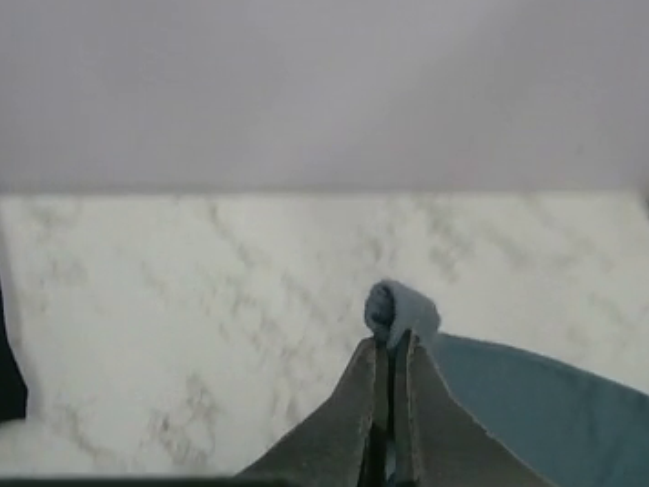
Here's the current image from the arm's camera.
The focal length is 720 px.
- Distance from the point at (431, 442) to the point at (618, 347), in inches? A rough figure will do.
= 31
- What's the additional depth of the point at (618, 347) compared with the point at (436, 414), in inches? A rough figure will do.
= 28
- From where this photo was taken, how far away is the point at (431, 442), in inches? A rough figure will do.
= 3
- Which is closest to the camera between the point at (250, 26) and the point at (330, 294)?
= point at (250, 26)
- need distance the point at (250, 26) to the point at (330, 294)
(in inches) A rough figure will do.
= 11
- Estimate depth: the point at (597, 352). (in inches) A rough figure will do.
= 31
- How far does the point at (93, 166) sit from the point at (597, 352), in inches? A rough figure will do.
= 23
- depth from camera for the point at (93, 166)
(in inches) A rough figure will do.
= 29
